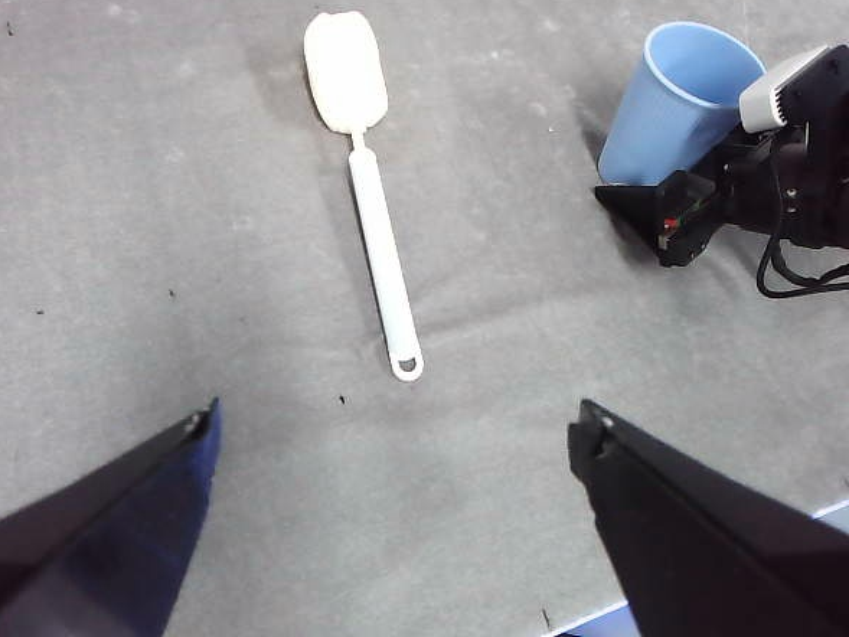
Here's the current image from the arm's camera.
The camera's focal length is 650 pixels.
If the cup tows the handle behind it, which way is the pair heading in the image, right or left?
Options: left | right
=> right
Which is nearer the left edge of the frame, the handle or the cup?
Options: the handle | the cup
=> the handle
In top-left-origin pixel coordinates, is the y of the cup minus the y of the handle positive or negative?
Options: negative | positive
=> negative
